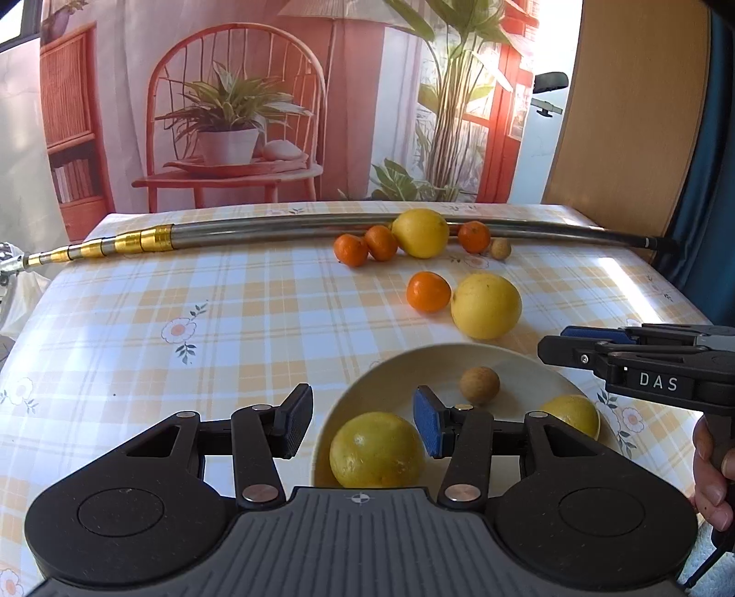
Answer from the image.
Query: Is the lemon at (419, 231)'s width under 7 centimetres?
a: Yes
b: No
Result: a
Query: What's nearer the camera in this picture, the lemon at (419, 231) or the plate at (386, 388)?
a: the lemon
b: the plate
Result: b
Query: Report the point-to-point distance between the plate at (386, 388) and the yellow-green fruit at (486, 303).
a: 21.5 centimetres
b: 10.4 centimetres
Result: b
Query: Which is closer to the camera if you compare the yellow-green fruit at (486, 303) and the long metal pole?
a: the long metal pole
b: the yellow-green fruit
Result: b
